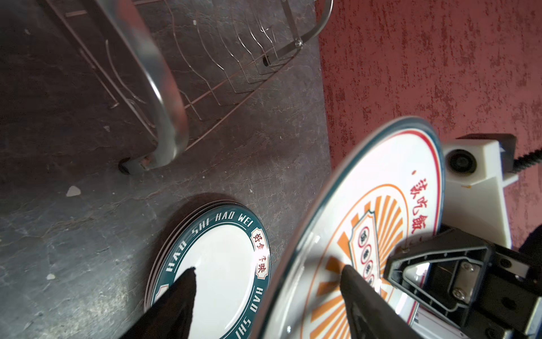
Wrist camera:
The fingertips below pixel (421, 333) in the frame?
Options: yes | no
no

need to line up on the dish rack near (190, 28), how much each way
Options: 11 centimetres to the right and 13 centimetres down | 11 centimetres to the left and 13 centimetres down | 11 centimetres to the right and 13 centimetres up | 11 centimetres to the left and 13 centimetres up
11 centimetres to the left and 13 centimetres up

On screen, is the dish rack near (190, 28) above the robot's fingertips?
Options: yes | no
yes

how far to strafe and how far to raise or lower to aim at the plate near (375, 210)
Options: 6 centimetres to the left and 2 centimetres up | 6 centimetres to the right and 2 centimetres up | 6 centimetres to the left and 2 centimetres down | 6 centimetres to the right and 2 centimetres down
6 centimetres to the right and 2 centimetres up

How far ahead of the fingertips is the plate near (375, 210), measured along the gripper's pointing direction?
2 centimetres

